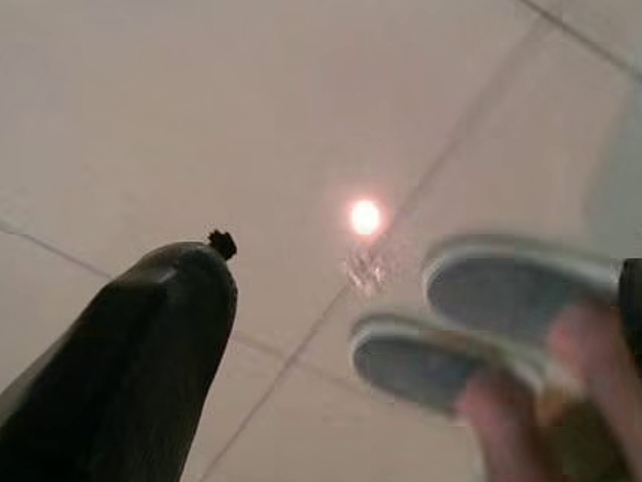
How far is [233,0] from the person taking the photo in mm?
569

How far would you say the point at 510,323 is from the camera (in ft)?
2.380

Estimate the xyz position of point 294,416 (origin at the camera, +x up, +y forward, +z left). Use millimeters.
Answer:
(-260, 926, 37)

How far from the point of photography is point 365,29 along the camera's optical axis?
55.8 centimetres

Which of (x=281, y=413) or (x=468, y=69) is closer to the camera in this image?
(x=468, y=69)

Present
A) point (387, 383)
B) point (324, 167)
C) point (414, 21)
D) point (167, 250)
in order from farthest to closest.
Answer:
point (387, 383) → point (324, 167) → point (414, 21) → point (167, 250)

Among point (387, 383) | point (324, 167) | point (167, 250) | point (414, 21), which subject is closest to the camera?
point (167, 250)

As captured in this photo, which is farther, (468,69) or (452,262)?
(452,262)

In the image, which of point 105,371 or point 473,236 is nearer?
point 105,371

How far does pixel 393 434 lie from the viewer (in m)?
0.914

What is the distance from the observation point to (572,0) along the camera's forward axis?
0.505 m

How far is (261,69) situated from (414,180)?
19.2 centimetres

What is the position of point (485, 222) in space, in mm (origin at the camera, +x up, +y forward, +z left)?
(19, 646, -177)

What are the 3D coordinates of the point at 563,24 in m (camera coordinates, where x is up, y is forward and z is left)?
(0.193, 0.520, -0.217)

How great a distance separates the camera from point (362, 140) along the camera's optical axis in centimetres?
62.2

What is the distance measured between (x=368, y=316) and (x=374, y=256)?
0.099 metres

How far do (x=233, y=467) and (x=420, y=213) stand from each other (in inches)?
24.18

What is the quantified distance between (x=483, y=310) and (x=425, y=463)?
1.135 feet

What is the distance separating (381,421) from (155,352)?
0.869 metres

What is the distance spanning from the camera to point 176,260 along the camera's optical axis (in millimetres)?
87

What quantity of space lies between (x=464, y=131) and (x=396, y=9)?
0.136 m

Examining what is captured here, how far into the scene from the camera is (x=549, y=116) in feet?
1.877

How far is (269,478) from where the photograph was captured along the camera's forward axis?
104.9 cm
